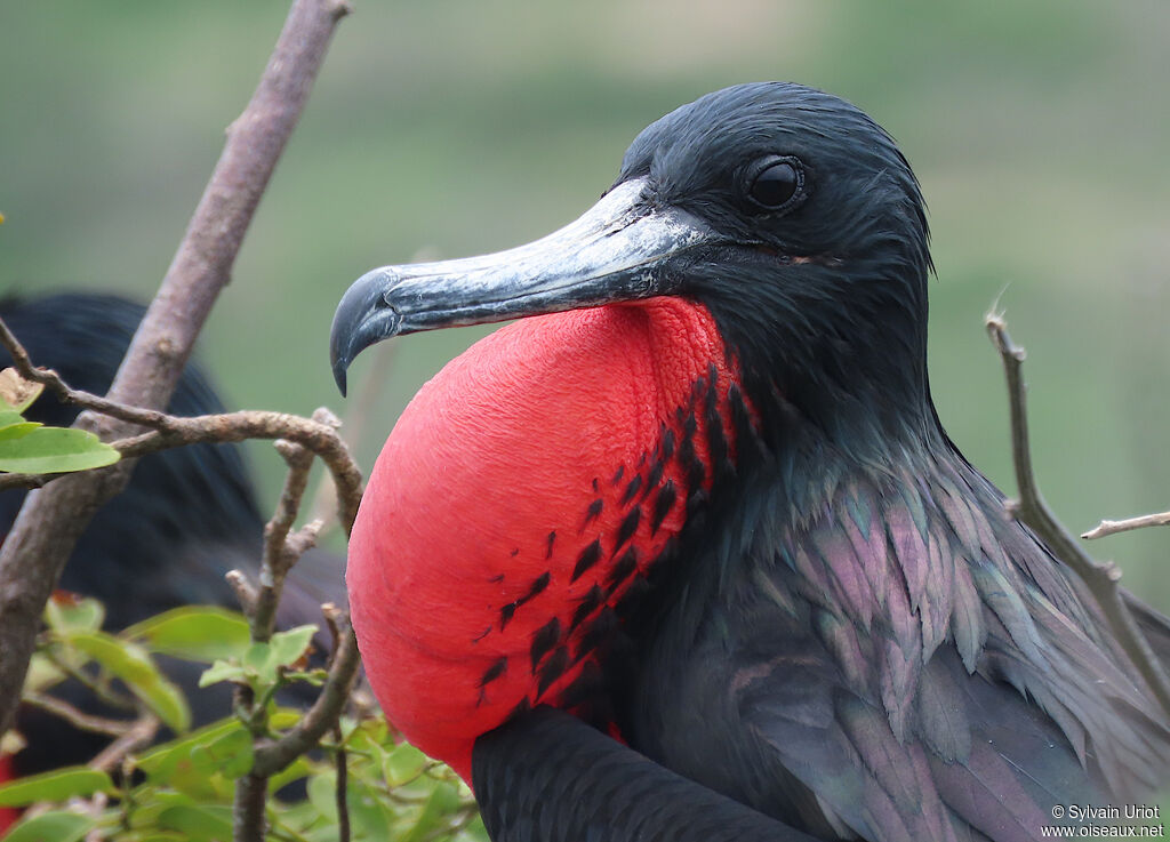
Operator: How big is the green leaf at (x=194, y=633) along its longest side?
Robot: 4.1 centimetres
